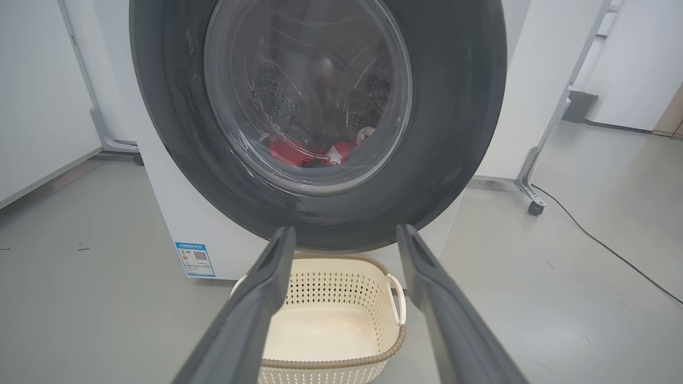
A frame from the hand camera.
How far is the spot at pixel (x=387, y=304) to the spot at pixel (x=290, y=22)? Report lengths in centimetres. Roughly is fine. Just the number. 49
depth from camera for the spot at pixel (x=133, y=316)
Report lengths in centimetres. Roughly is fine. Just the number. 54
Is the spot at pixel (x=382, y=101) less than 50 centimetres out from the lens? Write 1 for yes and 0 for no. 1
